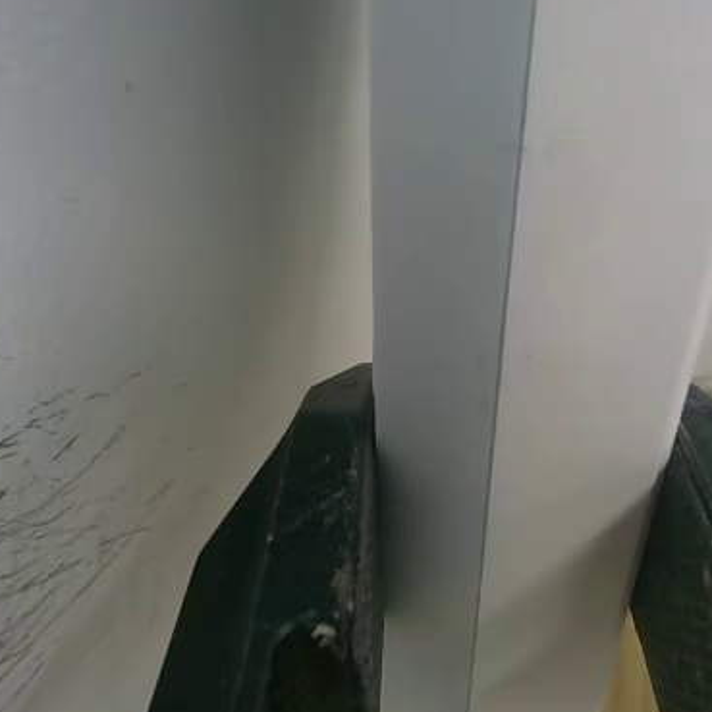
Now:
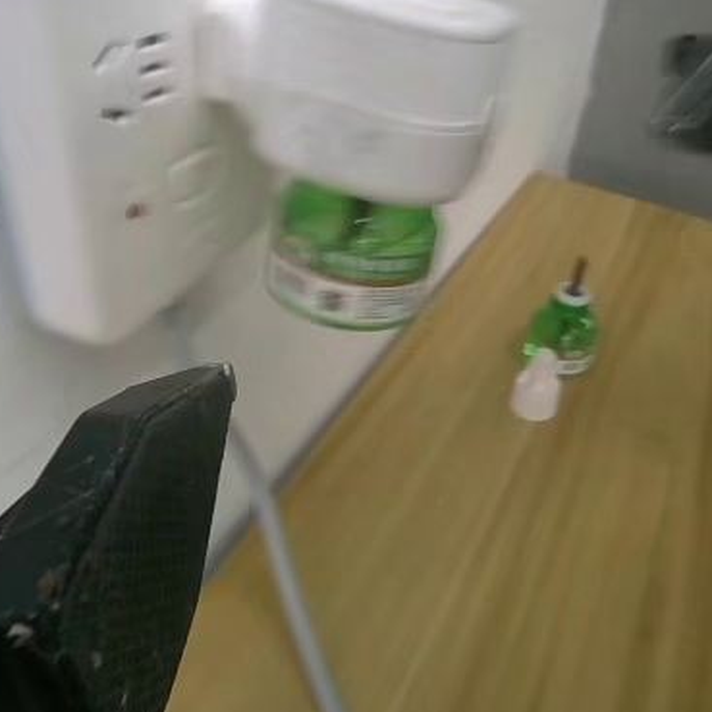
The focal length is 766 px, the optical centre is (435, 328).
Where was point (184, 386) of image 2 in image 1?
on the gripper
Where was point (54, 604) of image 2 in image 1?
on the gripper
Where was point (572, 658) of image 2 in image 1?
out of view
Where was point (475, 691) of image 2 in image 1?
out of view
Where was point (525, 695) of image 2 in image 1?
out of view
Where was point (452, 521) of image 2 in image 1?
out of view
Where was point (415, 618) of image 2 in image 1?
out of view
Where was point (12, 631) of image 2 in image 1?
on the gripper
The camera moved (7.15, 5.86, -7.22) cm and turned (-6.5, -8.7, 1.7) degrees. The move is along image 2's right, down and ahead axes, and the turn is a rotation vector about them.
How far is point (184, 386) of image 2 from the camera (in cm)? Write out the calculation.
Match in image 1: it moves with the camera, so can't triangulate
Depth by eye ≈ 9.1 cm
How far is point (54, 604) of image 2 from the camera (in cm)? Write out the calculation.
Match in image 1: it moves with the camera, so can't triangulate
Depth by eye ≈ 6.0 cm
